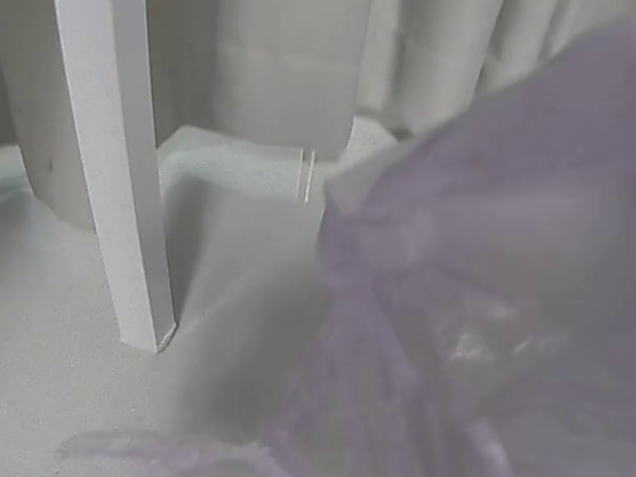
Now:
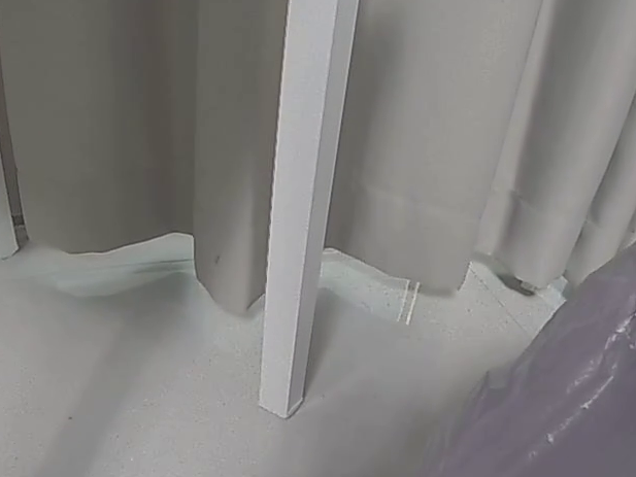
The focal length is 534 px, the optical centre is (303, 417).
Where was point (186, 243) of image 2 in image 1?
[14, 156]
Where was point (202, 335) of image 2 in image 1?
[50, 264]
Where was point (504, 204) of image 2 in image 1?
[393, 50]
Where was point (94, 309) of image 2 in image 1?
out of view
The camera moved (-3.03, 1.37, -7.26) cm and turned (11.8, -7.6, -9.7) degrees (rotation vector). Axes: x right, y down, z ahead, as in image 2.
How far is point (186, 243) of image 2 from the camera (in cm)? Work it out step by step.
Same point in image 1: (14, 156)
Lens distortion: too large to triangulate
Estimated depth ≈ 53.9 cm
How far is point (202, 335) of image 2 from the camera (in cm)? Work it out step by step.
Same point in image 1: (50, 264)
Lens distortion: too large to triangulate
Estimated depth ≈ 46.3 cm
